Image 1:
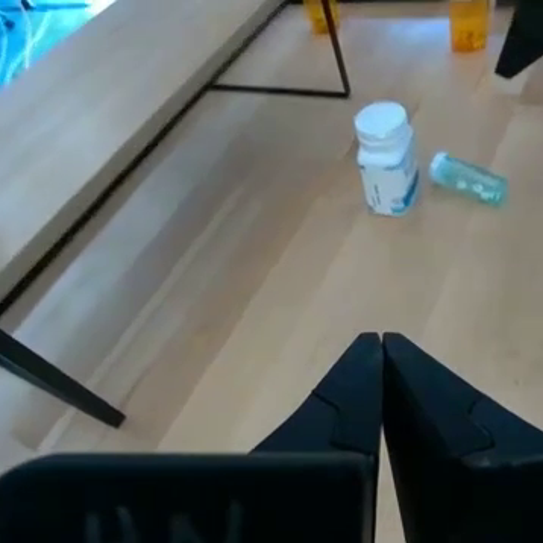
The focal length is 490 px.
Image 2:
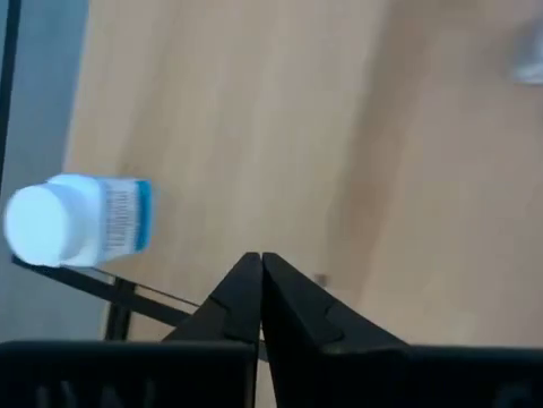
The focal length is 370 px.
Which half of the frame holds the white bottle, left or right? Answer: Left
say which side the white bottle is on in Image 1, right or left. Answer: Right
